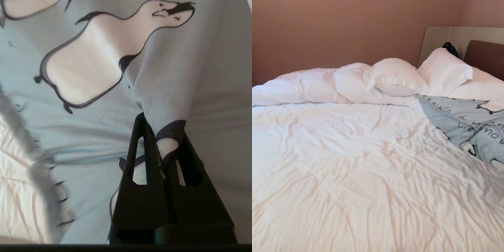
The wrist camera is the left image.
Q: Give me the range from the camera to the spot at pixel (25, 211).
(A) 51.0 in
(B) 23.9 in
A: B
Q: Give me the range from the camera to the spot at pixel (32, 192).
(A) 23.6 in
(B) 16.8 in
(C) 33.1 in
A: A
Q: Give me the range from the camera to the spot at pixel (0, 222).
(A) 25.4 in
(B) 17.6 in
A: A
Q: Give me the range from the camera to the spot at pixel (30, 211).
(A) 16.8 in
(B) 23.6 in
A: B
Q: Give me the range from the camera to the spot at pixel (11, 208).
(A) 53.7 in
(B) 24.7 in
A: B
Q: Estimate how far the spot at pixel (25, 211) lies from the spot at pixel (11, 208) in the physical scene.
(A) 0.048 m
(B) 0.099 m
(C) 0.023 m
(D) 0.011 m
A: A
